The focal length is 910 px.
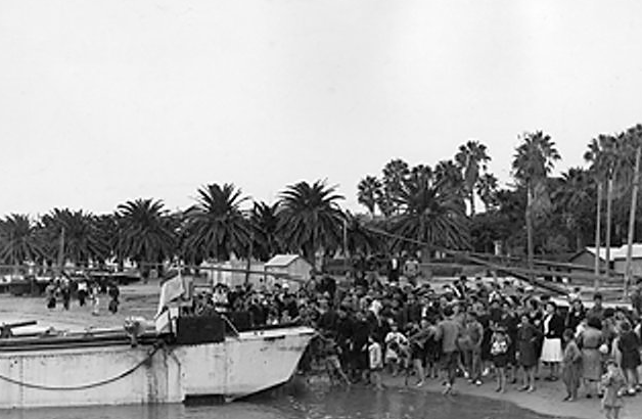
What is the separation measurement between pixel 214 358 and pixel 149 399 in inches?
59.5

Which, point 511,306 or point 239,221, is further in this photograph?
point 239,221

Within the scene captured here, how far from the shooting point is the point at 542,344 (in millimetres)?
17029

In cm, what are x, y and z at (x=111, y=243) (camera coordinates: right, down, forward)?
(-1776, 291, 7754)

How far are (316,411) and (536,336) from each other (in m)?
4.32

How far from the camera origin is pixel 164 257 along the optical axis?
6788 centimetres

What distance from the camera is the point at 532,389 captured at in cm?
1731

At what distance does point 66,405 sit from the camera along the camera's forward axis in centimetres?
1786

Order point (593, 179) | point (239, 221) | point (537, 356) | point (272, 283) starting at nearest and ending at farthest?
1. point (537, 356)
2. point (272, 283)
3. point (239, 221)
4. point (593, 179)

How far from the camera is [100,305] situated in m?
44.2

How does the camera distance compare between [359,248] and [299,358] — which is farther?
[359,248]

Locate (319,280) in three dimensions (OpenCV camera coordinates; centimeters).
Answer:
(-5, 218, 2794)

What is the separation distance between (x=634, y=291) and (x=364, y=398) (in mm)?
6947

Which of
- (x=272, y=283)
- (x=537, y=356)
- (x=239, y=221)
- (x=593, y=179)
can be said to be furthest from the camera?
(x=593, y=179)

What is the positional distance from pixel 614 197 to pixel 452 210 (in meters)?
21.0

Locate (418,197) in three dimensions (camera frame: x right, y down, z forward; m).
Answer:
(5.42, -0.65, 50.36)

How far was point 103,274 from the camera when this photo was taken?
42.2m

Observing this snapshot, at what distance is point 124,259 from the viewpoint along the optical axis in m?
70.5

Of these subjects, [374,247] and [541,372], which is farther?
[374,247]

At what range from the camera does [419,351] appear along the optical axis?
18765 mm

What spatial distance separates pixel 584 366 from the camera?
15.6 meters

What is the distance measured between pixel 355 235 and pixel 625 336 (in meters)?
34.1

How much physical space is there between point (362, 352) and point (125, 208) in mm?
52285
